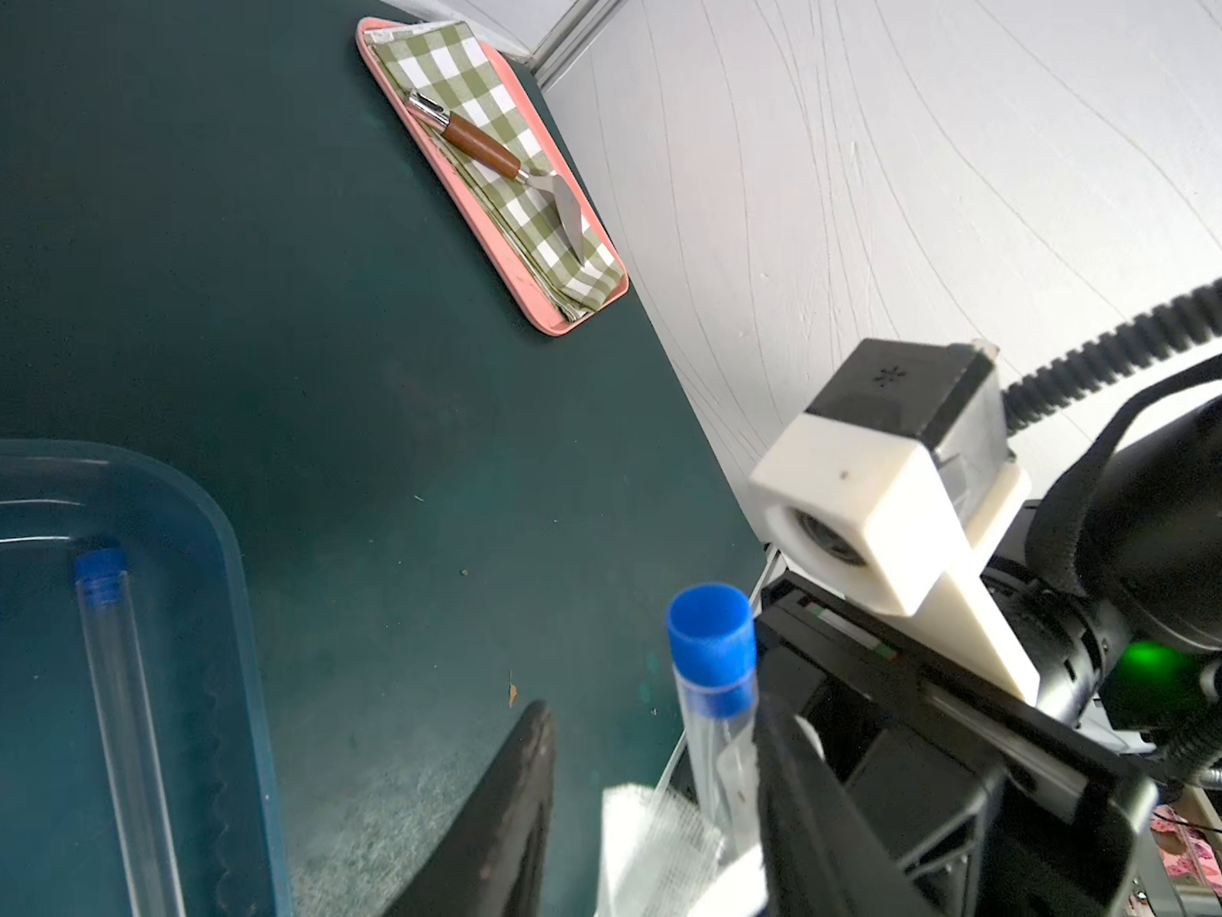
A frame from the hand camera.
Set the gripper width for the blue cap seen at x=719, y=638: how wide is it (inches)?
0.6 inches
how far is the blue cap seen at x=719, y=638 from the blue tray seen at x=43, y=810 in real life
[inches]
10.9 inches
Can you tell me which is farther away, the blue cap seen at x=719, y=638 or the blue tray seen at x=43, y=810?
The blue tray
